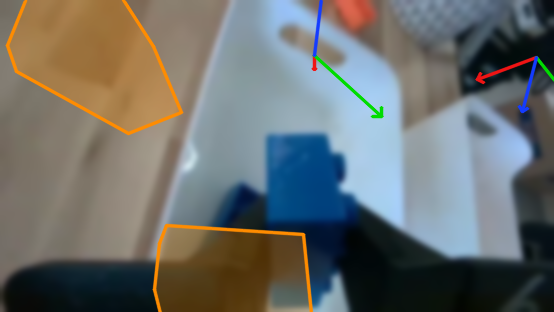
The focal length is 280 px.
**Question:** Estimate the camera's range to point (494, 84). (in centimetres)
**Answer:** 63.3

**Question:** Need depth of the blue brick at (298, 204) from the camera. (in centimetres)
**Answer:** 7.8

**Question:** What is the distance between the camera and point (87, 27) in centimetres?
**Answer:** 18.9

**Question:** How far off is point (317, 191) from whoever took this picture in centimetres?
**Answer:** 8.1

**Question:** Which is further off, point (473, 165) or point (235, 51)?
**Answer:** point (473, 165)

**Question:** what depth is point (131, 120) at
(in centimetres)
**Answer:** 18.8

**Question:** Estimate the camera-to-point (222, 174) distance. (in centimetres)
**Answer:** 21.1

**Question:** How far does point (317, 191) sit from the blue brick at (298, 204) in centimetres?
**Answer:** 0.7

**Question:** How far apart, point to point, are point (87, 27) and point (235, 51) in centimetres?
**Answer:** 10.1

